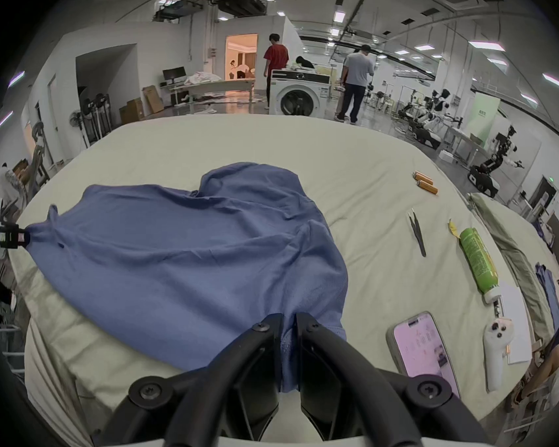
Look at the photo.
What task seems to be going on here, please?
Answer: Handling or folding a cloth
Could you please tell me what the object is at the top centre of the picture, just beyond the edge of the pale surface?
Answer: It is a white front-loading machine with a round door, which looks like a washing machine.
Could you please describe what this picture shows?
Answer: A wide-angle view from a gripper shows a blue cloth spread on a pale-covered surface with several small items to the right, in a large room with people and equipment in the background.
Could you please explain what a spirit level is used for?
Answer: A spirit level is used to check whether a surface is perfectly horizontal or vertical.
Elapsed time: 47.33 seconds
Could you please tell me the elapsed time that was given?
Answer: 47.33 seconds
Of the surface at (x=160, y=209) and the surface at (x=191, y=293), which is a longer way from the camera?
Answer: The surface at (x=160, y=209).
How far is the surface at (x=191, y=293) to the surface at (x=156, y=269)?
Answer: 0.053 m.
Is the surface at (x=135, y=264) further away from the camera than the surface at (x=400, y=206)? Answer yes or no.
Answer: No.
